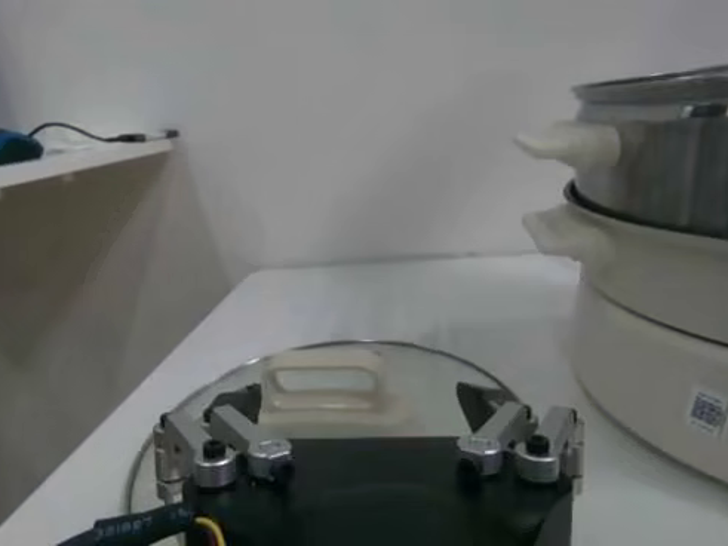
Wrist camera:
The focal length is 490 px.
How far away does point (507, 187) sit from the point where this was shot? Reply in plain English.
Answer:
Looks like 66.7 cm.
How far away does point (270, 220) sit from the point where this was shot? Reply in plain English.
Answer:
Looks like 72.4 cm.
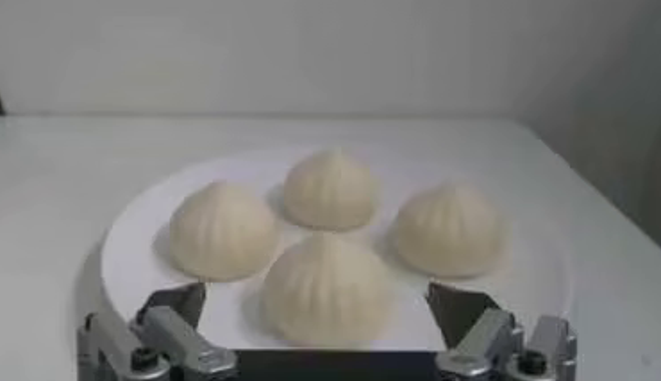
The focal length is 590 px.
How far away does point (0, 77) sit from the point where this was shot? Reply in plain English.
Answer:
Looks like 64.3 cm.
How far away does point (258, 9) sit from the point where this was shot? Reply in plain English.
Answer:
Looks like 62.6 cm.
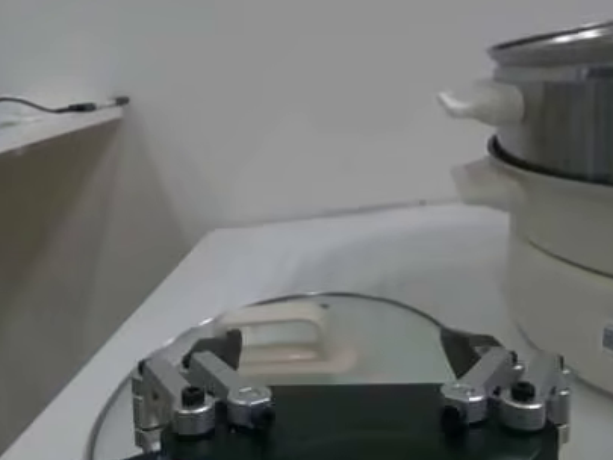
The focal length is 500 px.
How far away does point (91, 26) sit from the point where this was shot? Reply in plain English.
Answer:
Looks like 71.7 cm.
How far away does point (403, 96) sit from the point where this was shot? Reply in plain English.
Answer:
Looks like 67.6 cm.
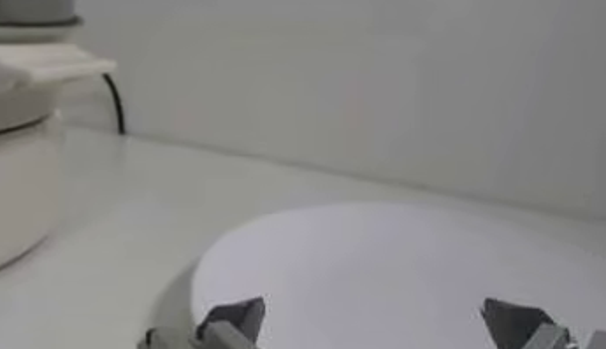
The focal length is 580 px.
How far away does point (592, 158) sit from the point where this was shot? Reply in plain English.
Answer:
Looks like 59.3 cm.
How far away does point (575, 42) sit from the point where this was shot? Reply in plain English.
Answer:
Looks like 56.7 cm.
